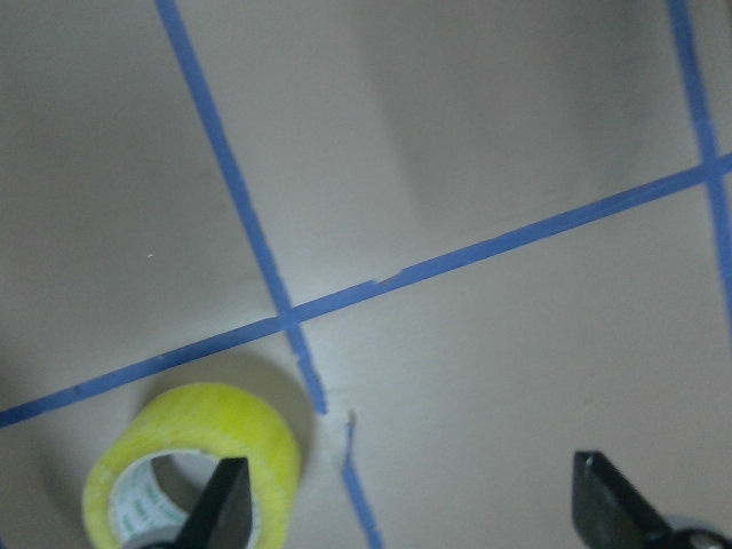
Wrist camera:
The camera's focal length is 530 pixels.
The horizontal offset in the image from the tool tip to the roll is 92 millimetres left.
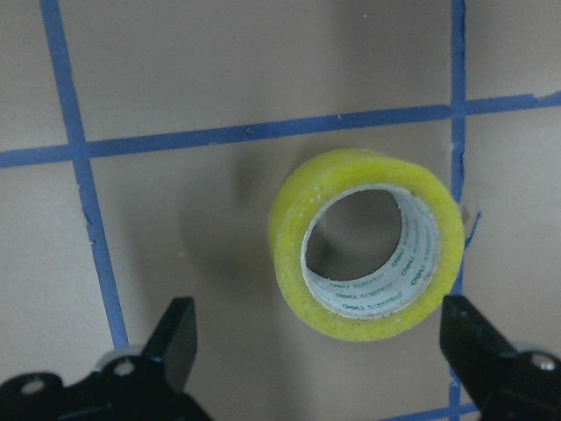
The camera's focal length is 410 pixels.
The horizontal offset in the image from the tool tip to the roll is 37 millimetres right.
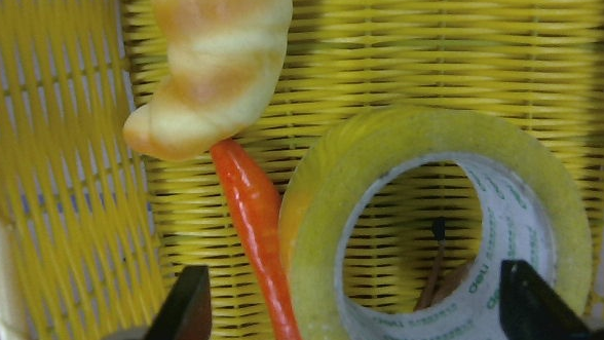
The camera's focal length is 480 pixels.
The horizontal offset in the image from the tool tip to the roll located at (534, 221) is 69 millimetres right.
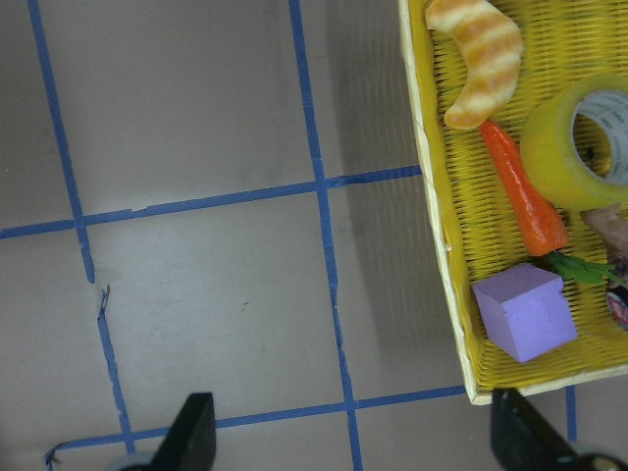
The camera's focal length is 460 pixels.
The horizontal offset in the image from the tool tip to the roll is 183 millimetres right.
